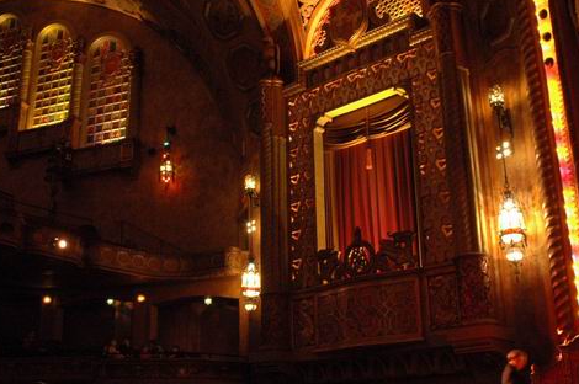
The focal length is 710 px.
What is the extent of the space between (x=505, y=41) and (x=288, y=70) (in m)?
4.83

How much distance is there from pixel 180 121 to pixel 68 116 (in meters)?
3.87

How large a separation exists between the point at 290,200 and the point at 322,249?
4.64 ft

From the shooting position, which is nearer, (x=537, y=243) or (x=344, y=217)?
(x=537, y=243)

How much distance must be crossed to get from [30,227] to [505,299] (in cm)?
1098

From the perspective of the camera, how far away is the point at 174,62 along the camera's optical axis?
1962cm

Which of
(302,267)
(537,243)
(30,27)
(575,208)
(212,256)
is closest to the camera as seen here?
(575,208)

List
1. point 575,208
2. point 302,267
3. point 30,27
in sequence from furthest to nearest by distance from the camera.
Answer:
point 30,27 > point 302,267 > point 575,208

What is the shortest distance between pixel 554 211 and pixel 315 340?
6.48 m

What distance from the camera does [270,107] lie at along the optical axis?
15.4m

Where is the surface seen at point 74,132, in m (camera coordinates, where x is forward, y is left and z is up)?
(20.33, 6.25, 1.74)

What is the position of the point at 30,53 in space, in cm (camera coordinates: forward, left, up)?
(2188, 813, 435)

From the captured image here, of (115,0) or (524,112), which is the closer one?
(524,112)

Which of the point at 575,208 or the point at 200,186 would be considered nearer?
the point at 575,208

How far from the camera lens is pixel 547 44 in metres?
8.86

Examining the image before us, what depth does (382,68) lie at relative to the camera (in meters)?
14.1

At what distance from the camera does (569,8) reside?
7.52 meters

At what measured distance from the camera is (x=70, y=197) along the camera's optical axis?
20077mm

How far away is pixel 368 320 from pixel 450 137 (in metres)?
3.54

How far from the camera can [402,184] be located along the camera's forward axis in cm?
1380

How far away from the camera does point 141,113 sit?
19.8 meters

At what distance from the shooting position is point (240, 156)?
17.5 meters

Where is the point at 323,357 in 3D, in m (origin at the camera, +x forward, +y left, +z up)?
(13.30, -0.63, -3.10)
